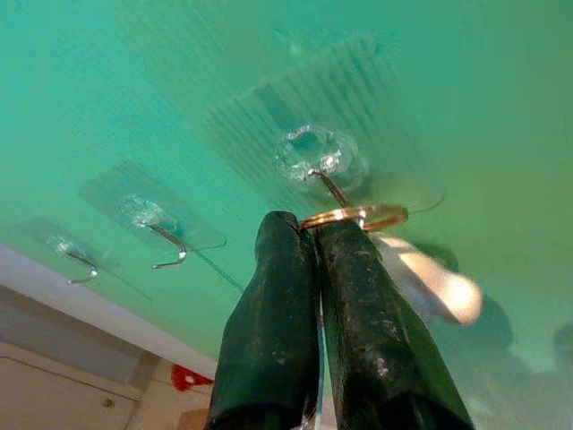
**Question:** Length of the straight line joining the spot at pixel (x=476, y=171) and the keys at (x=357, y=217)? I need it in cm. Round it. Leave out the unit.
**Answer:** 3

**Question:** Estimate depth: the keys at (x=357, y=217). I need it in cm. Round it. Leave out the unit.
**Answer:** 11

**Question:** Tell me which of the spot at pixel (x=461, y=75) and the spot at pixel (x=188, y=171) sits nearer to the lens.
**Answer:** spot at pixel (x=461, y=75)

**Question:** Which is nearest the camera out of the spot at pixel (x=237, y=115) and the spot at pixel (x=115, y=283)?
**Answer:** spot at pixel (x=237, y=115)

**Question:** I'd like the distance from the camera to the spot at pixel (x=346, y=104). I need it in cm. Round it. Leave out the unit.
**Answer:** 9

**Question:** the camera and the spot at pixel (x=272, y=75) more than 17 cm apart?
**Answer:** nope

